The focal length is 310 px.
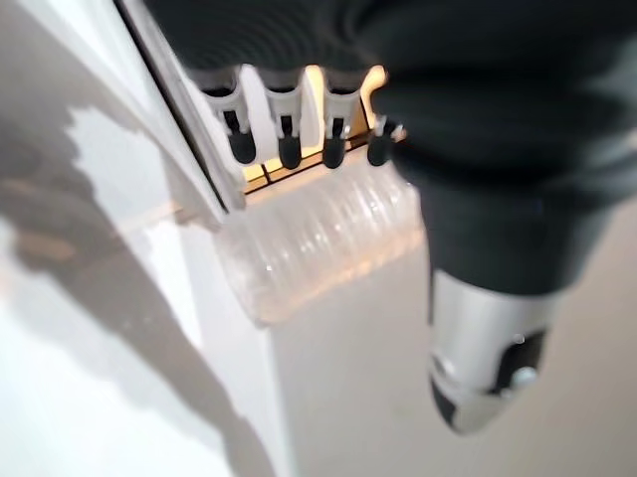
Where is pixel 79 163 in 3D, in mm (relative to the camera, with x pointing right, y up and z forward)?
(-90, 34, 114)

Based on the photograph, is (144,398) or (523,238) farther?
(144,398)

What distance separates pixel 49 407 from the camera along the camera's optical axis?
0.219 ft

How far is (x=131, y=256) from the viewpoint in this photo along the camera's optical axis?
12.7cm

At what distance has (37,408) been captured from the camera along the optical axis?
64 millimetres

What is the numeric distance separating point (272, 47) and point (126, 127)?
0.15 m

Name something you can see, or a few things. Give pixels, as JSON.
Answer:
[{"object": "clear bottle", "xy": [318, 244]}]

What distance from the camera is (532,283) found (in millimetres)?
59

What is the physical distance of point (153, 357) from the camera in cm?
11.3

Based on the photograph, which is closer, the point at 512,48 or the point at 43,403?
the point at 512,48

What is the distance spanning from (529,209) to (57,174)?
129mm

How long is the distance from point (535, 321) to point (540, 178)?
0.03m

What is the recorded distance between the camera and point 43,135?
0.10m

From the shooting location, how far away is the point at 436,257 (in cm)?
6.8

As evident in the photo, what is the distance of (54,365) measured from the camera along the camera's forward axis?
0.236 feet

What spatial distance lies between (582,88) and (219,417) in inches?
6.59

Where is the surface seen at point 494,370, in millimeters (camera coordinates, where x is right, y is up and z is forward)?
(39, -26, 72)

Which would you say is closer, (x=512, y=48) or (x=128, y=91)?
(x=512, y=48)
